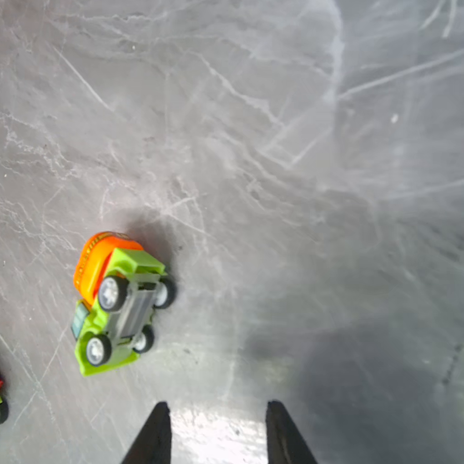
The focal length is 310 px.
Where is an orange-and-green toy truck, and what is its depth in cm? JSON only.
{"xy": [123, 286], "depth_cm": 11.5}
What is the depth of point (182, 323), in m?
0.136
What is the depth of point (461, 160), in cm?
9.6
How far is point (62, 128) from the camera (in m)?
0.178
